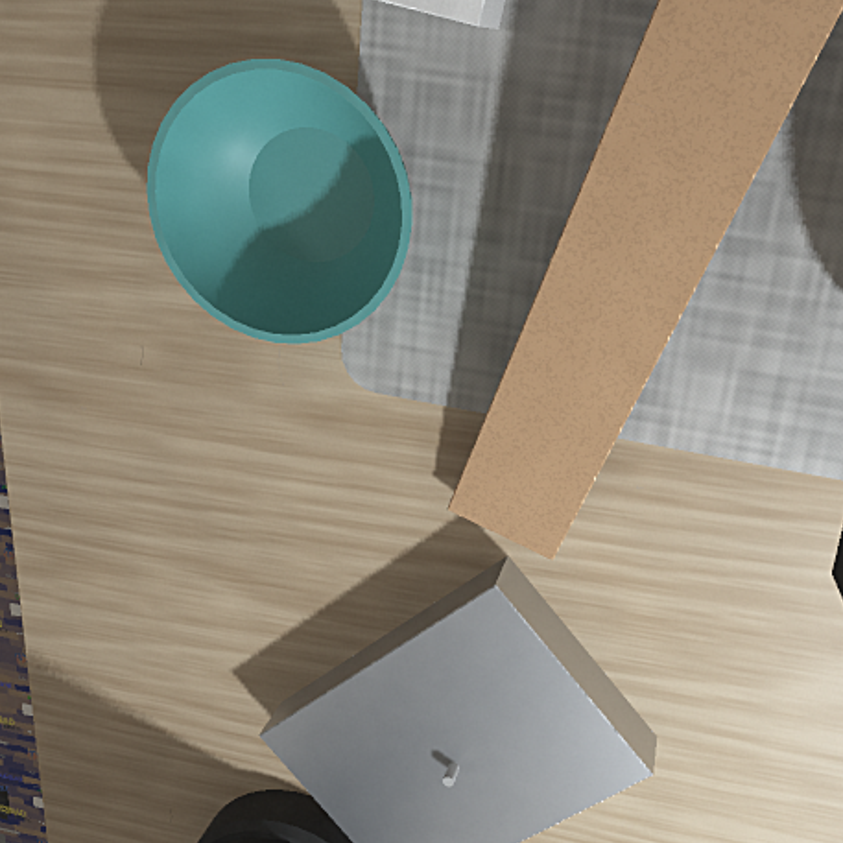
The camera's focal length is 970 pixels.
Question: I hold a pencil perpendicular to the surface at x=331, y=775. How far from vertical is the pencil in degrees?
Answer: 0 degrees

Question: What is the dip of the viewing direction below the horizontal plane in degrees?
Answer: 63 degrees

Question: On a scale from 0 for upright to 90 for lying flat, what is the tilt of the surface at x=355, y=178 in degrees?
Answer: 90 degrees

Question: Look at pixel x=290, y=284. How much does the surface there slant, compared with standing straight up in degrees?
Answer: 43 degrees

